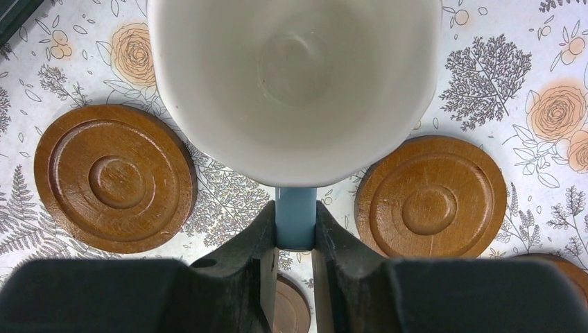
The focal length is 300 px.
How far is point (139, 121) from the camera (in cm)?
19.7
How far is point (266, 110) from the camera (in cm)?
10.3
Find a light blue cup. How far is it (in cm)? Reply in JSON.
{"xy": [297, 79], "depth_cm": 10.4}
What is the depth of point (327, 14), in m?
0.096
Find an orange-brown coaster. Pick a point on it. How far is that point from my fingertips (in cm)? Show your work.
Where the fingertips would meet: at (295, 206), depth ≈ 14.9 cm
Orange-brown coaster: at (115, 173), depth ≈ 21.3 cm
Forward = object depth - fingertip depth = 21.3 - 14.9 = 6.4 cm
Right of the fingertips ≈ -12.9 cm
Down from the fingertips ≈ -1.6 cm
Total distance = sqrt(forward^2 + right^2 + down^2) = sqrt(6.4^2 + (-12.9)^2 + (-1.6)^2) = 14.5 cm
